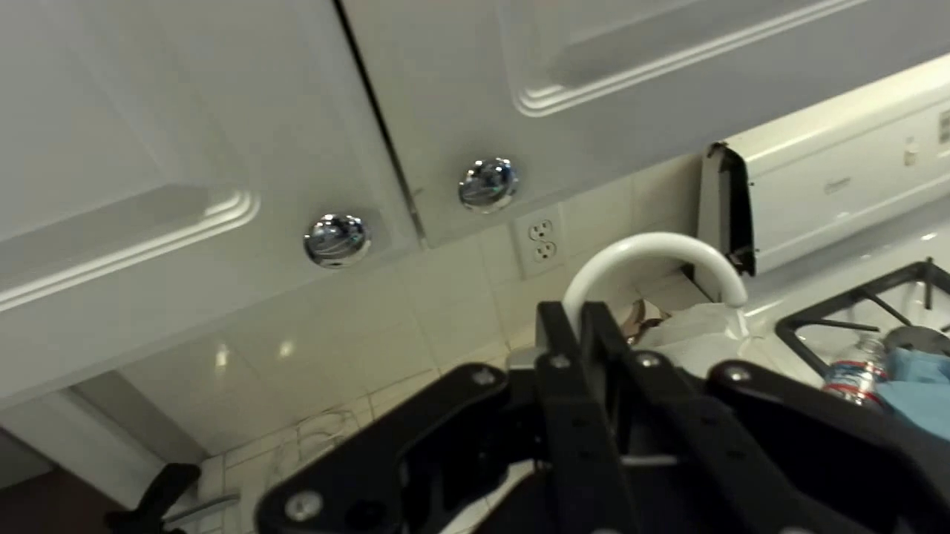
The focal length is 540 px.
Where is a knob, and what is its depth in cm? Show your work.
Position in the image: (487, 185)
Opposite edges: (458, 185), (517, 185)
Apparent size = 517 - 458 = 59 px
Physical size ≈ 3.0 cm
Depth = focal length × physical size / apparent size = 540 × 3.0 / 59 = 27.5 cm
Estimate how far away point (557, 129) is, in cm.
27.4
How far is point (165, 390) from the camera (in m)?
0.698
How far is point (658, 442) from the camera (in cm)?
10.5
